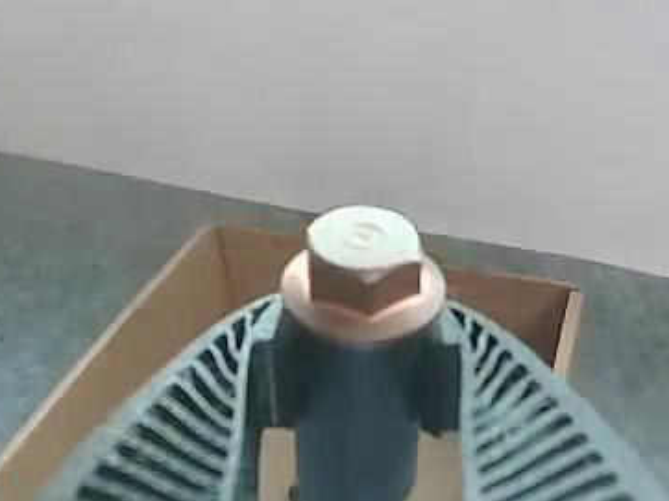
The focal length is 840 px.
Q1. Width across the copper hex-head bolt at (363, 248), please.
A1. 15 mm

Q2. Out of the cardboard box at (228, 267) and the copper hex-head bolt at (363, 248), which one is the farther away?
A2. the cardboard box

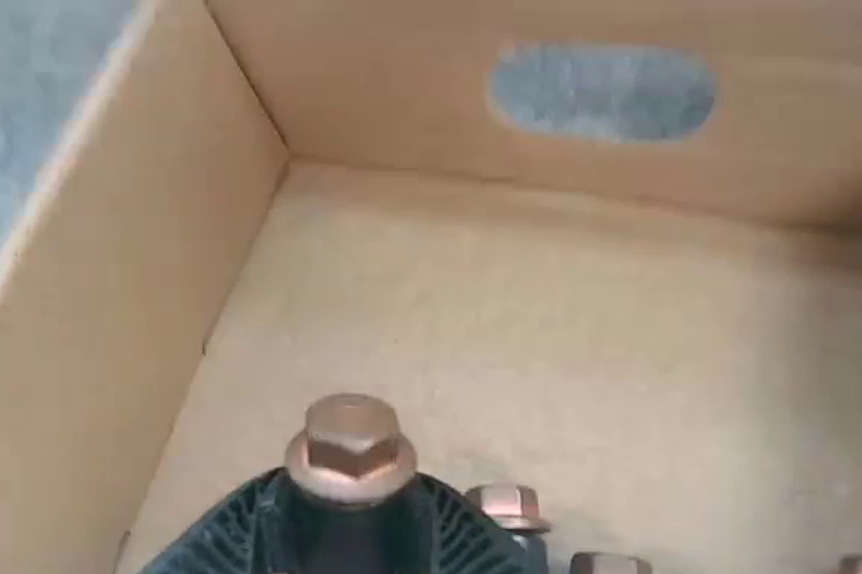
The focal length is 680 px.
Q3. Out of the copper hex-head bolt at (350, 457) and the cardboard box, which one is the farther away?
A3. the cardboard box

